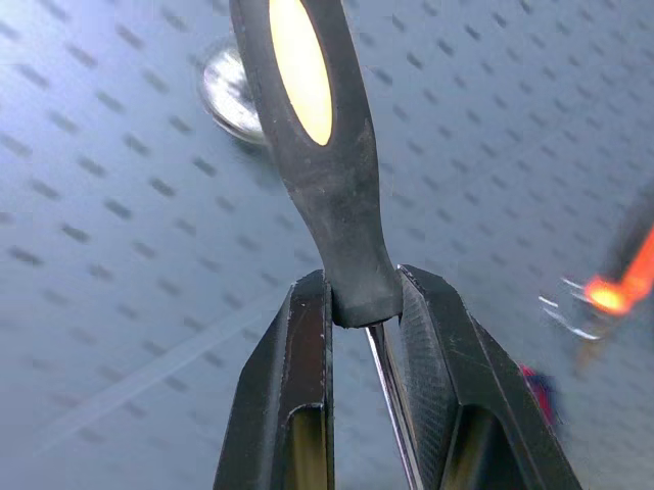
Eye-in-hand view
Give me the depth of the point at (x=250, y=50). 8.5 centimeters
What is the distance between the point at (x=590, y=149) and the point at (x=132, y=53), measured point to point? 33.8 centimeters
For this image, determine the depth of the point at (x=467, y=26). 27.8 centimeters
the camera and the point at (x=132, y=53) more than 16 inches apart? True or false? false
